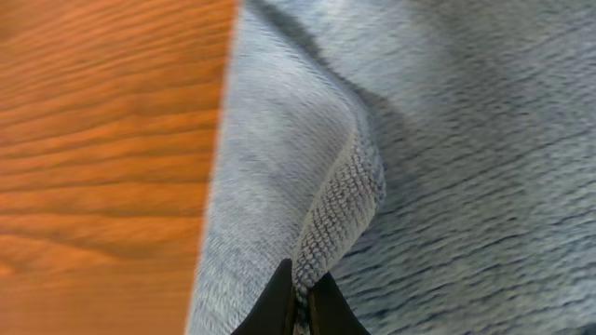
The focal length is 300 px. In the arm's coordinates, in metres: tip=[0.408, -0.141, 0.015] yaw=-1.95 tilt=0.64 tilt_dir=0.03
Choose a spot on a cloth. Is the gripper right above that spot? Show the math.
Cloth: pixel (452, 80)
Spot straight below the gripper: (311, 264)
Error right in the image ≈ 0.050 m
Error up in the image ≈ 0.065 m
Image right, in the arm's axes = (cos(yaw), sin(yaw)) = (cos(-1.95), sin(-1.95)) = (-0.370, -0.929)
Image up, in the arm's axes = (-sin(yaw), cos(yaw)) = (0.929, -0.370)
Move = error right × image right + error up × image up = 0.050 × (-0.370, -0.929) + 0.065 × (0.929, -0.370) = (0.042, -0.071) m
Goal = tip + move = (0.408, -0.141) + (0.042, -0.071) = (0.450, -0.212) m
Distance to move = √(0.042² + (-0.071)²) = 0.082 m
Lined up (within 0.02 m)? 0.082 ≥ 0.02, so no
